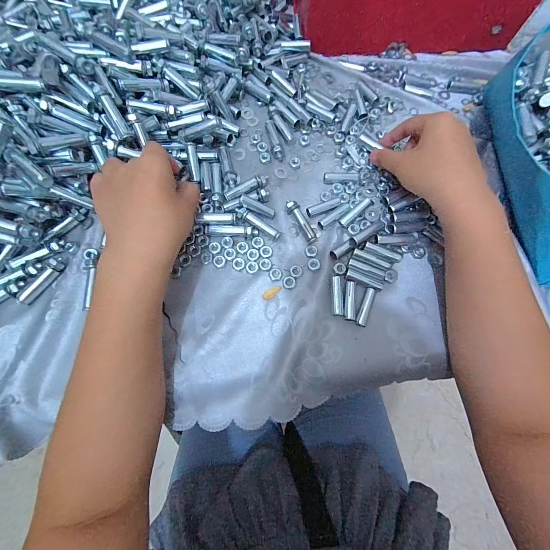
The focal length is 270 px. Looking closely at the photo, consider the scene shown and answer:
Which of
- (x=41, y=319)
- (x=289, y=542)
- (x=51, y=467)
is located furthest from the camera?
(x=289, y=542)

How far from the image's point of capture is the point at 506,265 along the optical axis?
0.225 meters

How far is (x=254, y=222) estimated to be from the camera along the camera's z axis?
288 millimetres

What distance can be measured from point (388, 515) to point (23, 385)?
435 millimetres

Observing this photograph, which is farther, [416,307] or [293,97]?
[293,97]

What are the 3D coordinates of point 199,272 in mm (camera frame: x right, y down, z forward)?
(-79, -3, 278)

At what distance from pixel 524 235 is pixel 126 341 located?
1.298 feet

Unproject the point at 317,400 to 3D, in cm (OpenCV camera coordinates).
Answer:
(4.2, 12.3, 26.2)

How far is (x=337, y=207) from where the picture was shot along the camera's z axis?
29.8cm

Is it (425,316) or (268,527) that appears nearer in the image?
(425,316)

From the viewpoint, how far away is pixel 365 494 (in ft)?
1.142

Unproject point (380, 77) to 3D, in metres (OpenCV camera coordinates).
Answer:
(0.143, -0.267, 0.362)

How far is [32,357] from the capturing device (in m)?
0.243

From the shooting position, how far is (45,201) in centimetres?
26.3

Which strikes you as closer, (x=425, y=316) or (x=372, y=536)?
(x=425, y=316)

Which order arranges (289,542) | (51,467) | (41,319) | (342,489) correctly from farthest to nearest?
(342,489) > (289,542) > (41,319) > (51,467)

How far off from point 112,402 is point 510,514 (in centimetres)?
31.6

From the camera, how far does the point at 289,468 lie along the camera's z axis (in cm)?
38.5

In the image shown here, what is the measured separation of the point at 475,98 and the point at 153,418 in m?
0.529

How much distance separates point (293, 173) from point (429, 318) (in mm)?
218

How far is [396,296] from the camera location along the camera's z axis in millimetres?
279

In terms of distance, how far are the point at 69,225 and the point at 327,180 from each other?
11.22 inches

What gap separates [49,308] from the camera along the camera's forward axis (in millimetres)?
257
